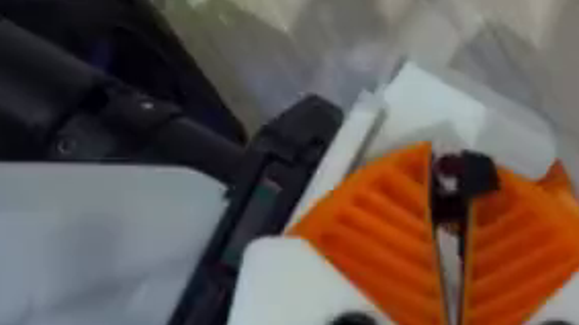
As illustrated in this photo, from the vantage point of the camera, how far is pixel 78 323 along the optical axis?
207 mm

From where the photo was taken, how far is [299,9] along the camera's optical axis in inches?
15.84

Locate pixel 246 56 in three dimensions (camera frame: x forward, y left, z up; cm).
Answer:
(42.0, 2.2, 5.8)

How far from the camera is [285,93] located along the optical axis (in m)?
0.418

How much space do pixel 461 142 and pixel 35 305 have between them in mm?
113

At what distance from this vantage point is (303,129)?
232mm

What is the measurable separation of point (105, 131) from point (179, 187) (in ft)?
0.122

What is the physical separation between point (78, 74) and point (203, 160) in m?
0.048

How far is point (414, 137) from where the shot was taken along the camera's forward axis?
203mm

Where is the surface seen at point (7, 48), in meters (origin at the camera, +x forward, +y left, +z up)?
(0.248, 0.084, 0.035)

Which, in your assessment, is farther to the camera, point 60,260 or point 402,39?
point 402,39

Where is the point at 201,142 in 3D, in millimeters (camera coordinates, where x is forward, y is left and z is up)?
(241, 26, 6)

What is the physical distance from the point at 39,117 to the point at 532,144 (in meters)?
0.144

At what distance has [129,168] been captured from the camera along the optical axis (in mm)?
208

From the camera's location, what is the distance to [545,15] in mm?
358

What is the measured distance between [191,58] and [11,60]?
191 mm

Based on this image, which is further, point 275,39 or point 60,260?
point 275,39

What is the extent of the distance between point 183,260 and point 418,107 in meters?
0.080

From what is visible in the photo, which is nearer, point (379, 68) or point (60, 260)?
point (60, 260)

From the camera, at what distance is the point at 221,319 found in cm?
23.3

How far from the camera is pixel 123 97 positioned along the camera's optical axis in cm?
25.0
